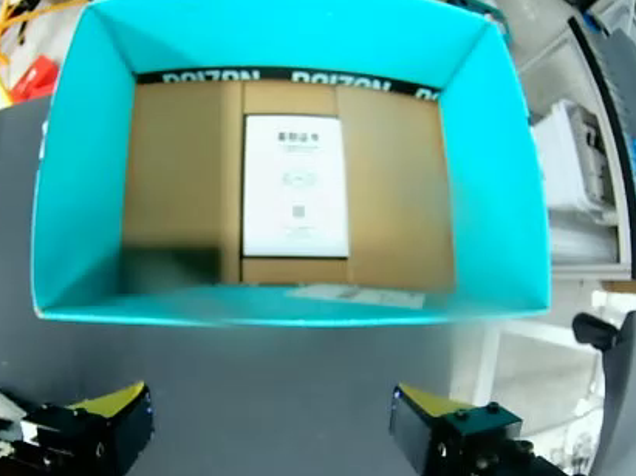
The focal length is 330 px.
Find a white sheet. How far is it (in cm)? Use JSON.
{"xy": [296, 187], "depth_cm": 34.7}
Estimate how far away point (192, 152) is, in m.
0.344
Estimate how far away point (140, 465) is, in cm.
34.7
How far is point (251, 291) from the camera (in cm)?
30.2
